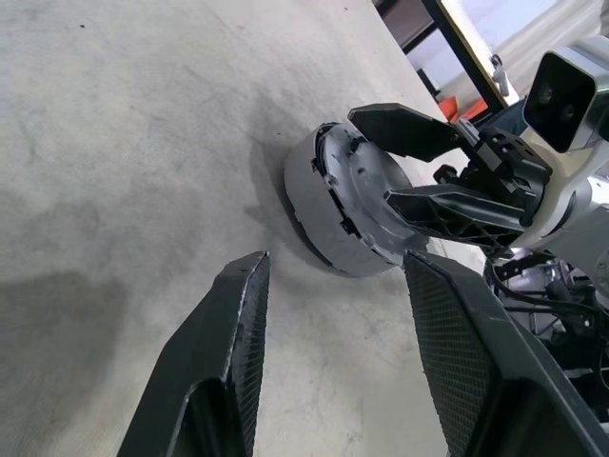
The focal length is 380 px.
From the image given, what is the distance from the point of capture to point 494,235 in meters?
0.187

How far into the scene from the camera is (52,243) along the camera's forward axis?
0.100 m

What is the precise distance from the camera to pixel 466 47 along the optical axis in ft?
4.380

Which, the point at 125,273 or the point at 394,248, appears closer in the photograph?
the point at 125,273

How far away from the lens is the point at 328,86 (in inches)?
11.50

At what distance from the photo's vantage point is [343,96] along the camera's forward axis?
305 millimetres

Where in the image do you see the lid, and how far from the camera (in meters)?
(353, 211), 0.178 meters

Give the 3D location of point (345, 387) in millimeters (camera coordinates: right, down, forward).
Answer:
(17, 65, 154)

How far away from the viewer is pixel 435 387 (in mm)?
91

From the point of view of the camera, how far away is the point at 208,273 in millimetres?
130

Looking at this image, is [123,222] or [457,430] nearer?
[457,430]

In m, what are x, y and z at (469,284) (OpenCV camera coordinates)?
(0.033, 0.011, 0.074)

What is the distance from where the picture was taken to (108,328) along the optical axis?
0.309 feet

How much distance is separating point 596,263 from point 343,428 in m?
0.206

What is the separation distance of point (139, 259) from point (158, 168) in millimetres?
42

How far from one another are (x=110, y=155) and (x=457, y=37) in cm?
153.2

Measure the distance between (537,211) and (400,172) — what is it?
7.7 cm

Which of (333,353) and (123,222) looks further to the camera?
(333,353)
